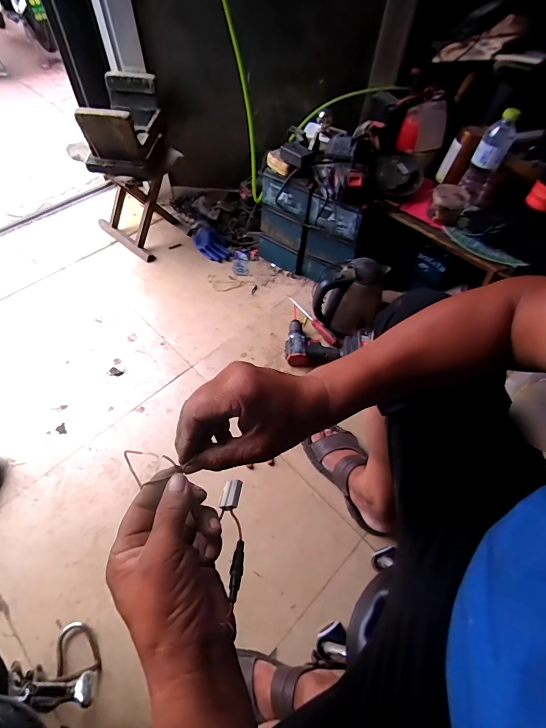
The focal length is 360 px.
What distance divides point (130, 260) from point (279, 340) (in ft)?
1.951

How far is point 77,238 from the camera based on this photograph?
1251 millimetres

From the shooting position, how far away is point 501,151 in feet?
2.816

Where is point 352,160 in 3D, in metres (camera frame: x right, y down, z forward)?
(0.207, -0.531, 0.928)

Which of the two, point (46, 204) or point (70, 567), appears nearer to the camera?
point (70, 567)

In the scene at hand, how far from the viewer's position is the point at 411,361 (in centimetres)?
34.7

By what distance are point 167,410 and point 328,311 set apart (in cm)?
51.4

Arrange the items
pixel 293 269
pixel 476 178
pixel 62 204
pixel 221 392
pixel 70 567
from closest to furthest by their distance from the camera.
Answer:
pixel 221 392
pixel 70 567
pixel 476 178
pixel 293 269
pixel 62 204

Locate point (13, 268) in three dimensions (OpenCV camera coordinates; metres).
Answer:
(-0.847, -0.310, 1.160)

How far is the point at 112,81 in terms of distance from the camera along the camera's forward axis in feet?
3.289

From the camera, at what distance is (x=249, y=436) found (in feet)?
0.985

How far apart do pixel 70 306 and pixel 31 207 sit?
0.601 meters

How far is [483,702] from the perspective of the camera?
0.276m

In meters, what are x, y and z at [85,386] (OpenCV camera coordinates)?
(-0.500, 0.061, 0.949)

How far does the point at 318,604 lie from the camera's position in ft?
2.343

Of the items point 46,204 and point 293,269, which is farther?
point 46,204

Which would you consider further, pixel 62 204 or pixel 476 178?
pixel 62 204

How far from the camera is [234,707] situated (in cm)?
23.2

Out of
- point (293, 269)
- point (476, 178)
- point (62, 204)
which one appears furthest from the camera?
point (62, 204)

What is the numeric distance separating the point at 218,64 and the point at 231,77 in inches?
1.75

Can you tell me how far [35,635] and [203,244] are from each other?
1106 millimetres

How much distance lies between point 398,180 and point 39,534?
1220 millimetres

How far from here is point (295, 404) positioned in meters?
0.315
